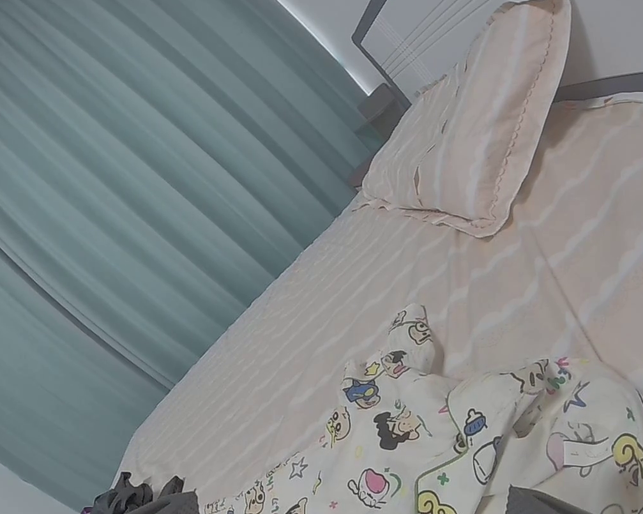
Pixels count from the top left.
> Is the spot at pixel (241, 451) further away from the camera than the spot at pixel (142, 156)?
no
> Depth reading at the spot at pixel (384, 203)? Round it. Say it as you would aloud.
thirty-two inches
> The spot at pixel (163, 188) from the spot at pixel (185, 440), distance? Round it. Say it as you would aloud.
forty-five inches
